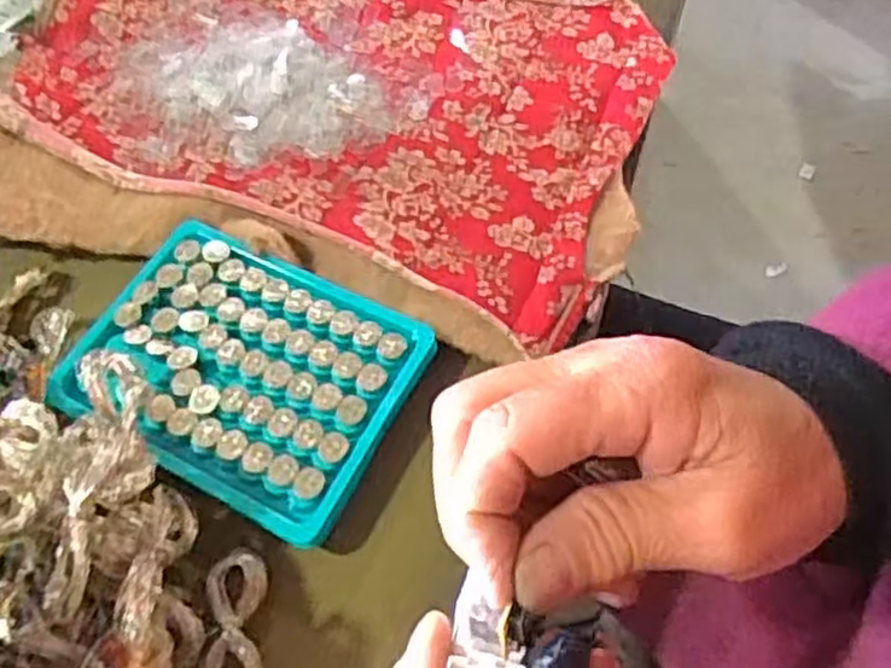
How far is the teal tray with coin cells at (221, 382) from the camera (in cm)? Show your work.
Opposite edges: (118, 296), (379, 448)
True size ≈ 12.3 cm
Size in the image = √((379 - 118)² + (448 - 296)²) = 302 px
Focal length ≈ 830 px
Distance from the camera = focal length × true size / size in the image = 830 × 12.3 / 302 = 33.8 cm
